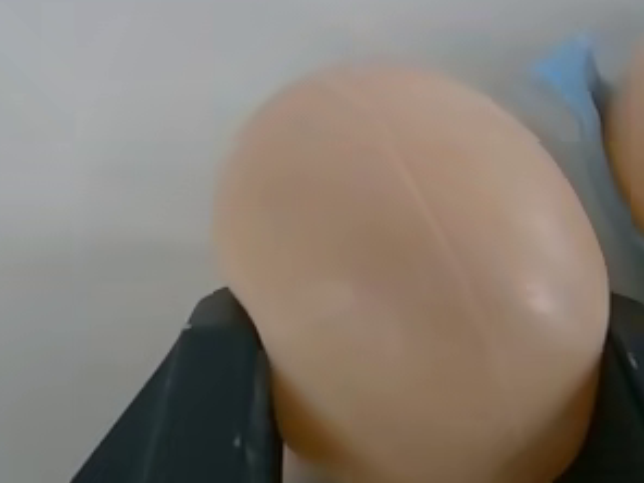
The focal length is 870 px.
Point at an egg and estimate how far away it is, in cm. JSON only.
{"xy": [412, 262], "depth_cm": 7.4}
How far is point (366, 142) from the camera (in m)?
0.079
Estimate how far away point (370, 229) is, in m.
0.076
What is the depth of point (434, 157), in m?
0.078
